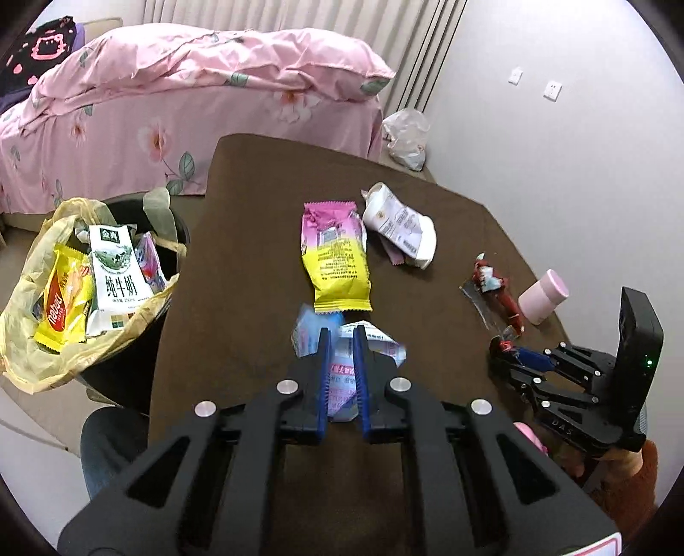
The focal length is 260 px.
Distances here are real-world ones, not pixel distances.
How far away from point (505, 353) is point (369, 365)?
17.7 cm

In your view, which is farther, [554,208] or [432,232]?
[554,208]

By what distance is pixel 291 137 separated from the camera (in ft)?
1.512

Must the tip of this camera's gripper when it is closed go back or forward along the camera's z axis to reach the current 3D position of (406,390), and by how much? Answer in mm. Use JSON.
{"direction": "back", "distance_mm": 56}

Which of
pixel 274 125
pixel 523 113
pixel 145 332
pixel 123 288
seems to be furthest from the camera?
pixel 523 113

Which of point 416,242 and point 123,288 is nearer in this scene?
point 123,288

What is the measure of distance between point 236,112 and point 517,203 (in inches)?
42.96

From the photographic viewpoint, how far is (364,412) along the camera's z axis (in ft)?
0.235

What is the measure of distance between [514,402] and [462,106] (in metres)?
1.772

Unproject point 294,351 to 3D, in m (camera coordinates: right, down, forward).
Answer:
(-0.029, 0.051, 0.166)

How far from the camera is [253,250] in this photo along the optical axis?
21.1 centimetres

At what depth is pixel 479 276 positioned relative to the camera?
0.897 ft

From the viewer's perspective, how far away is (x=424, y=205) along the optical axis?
1.288 ft

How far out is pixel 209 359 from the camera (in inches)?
5.56

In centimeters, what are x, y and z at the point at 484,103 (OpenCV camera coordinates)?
(83.4, -97.1, 110.1)

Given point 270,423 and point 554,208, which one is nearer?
point 270,423

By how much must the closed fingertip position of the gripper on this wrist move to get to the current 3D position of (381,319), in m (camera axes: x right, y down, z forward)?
(0.035, 0.003, 0.080)

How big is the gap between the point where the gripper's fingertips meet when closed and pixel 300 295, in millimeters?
75

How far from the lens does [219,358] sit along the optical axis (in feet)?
0.474

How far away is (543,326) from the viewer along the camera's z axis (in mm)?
299

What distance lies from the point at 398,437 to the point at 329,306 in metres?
0.128

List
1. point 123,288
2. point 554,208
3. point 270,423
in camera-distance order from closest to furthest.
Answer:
point 270,423 < point 123,288 < point 554,208

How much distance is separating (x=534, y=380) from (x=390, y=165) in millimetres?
1773

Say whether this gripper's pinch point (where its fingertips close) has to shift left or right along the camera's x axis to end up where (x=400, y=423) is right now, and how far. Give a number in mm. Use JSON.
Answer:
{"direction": "right", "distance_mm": 18}

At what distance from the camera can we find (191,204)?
0.534 metres

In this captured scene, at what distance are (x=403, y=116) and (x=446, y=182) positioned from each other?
2.068 feet

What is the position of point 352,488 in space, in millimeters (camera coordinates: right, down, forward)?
(8, 125, 115)
